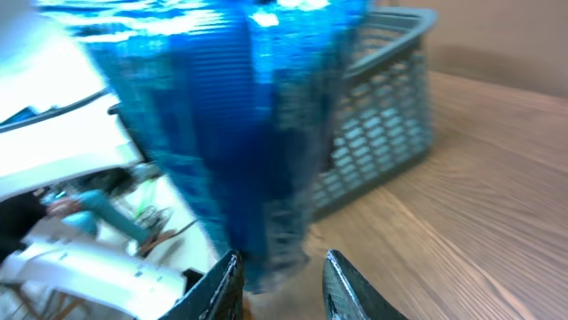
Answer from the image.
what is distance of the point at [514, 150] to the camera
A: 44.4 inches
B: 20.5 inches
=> B
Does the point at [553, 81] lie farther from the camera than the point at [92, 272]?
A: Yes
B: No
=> A
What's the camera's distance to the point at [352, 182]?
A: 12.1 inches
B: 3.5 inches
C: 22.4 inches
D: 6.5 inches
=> C
